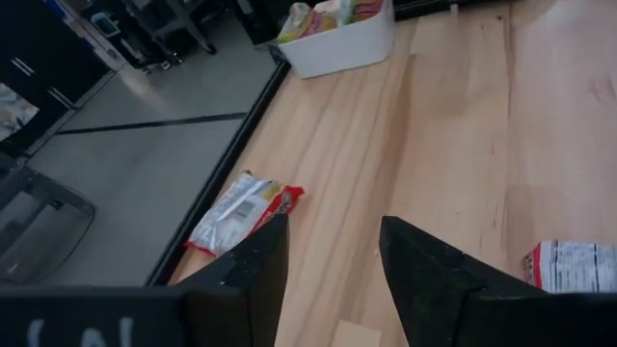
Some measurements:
range the surface at x=113, y=27 to the surface at x=45, y=168: 1.8 m.
point-to-point distance the surface at x=468, y=36–the surface at x=203, y=159: 2.0 m.
farther from viewpoint the surface at x=73, y=111 vs the surface at x=45, y=168: The surface at x=73, y=111.
more distant: the surface at x=501, y=213 or the surface at x=203, y=159: The surface at x=203, y=159.
closer to viewer the surface at x=468, y=36 vs the surface at x=120, y=136: The surface at x=468, y=36.
the surface at x=501, y=213 / the surface at x=120, y=136 distance: 3.5 m.
the surface at x=113, y=27 z distance from camera: 3.5 m.
